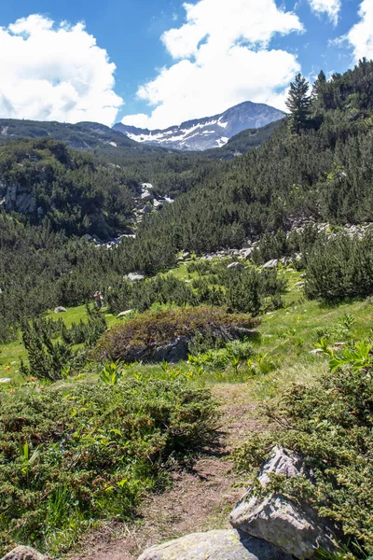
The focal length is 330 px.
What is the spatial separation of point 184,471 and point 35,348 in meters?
10.3

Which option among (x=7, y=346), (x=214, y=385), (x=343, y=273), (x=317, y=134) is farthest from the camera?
(x=317, y=134)

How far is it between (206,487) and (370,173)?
4221 centimetres

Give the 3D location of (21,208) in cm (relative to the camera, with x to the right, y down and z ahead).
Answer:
(-3299, -1430, 6688)

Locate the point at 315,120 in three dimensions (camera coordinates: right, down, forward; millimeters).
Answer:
(26491, -32612, 68438)

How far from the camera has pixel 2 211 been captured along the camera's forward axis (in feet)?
210

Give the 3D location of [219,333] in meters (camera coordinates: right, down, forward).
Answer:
(1.11, 1.80, 11.19)

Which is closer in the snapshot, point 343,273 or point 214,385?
point 214,385

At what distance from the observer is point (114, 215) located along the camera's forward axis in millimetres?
79875

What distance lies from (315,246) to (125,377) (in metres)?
19.0

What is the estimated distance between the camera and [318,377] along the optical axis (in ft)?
15.1

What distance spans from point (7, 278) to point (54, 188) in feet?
122

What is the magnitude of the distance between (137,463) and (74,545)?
1132 mm

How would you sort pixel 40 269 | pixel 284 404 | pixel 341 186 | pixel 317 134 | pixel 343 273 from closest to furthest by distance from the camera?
pixel 284 404
pixel 343 273
pixel 341 186
pixel 40 269
pixel 317 134

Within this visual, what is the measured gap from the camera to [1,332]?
75.4 ft

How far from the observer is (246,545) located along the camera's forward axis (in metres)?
2.61

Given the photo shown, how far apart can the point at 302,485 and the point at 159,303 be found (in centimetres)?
1900

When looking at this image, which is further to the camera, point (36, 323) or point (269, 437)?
point (36, 323)

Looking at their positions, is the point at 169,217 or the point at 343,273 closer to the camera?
the point at 343,273

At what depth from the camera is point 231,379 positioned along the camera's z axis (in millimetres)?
7637

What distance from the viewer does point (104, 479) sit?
3.77 meters

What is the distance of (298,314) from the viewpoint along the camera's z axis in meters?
13.5

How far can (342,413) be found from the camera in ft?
11.2
